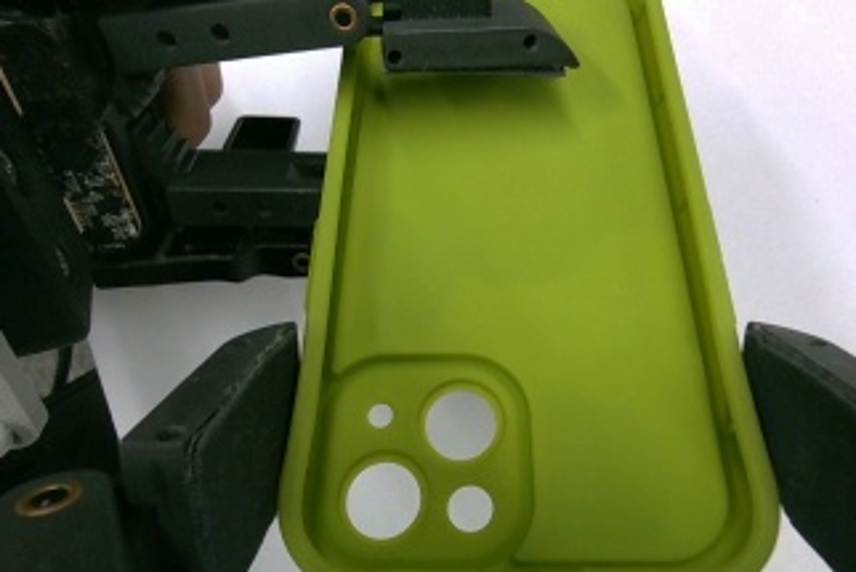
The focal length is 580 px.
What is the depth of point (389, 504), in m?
0.210
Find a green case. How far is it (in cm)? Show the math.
Position in the image: (519, 278)
Edge pixels: (309, 299), (729, 299)
Apparent size = 729 - 309 = 420 px
Physical size ~ 6.8 cm
Depth = focal length * physical size / apparent size = 580 * 6.8 / 420 = 9.4 cm
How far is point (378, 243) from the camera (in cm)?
10.4
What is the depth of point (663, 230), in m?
0.107
